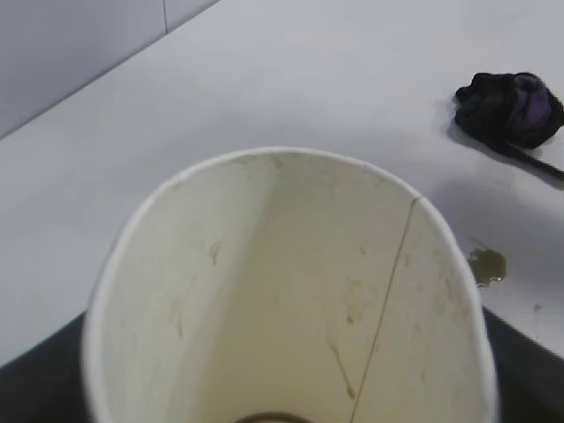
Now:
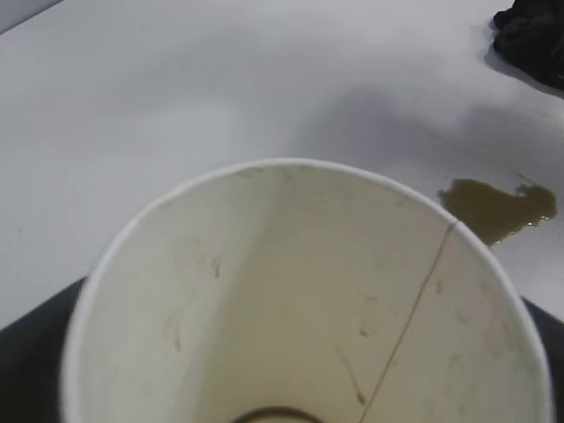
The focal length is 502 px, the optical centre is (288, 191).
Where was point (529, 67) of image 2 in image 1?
[486, 139]
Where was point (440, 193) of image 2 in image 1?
hidden
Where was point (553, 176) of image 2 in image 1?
[505, 240]
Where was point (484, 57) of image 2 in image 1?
[447, 130]
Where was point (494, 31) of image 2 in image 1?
[456, 105]
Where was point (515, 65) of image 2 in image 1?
[474, 137]
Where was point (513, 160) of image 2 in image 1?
[470, 226]
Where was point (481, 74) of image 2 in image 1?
[444, 146]
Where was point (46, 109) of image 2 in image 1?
[61, 189]
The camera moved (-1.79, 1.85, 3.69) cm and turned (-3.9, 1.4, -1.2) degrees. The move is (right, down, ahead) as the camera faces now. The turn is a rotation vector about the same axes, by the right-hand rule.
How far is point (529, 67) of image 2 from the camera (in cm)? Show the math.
In image 1: (486, 139)
Lens distortion: small
Without the rotation = (486, 139) rotated by (3.9, -1.4, 1.2) degrees = (475, 109)
Shift in x = 475 − 529 = -54 px
Pixels from centre = 475 − 288 = 187 px
Depth = (focal length × move right − pixels from centre × move ahead) / shift = (502 × (-1.79) − 187 × 3.69) / (-54) = (-898.58 − 690.03) / (-54) = -1588.61 / (-54) = 29.4 cm
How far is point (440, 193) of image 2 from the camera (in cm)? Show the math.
In image 1: hidden, so can't triangulate
Estimated depth ≈ 24.7 cm
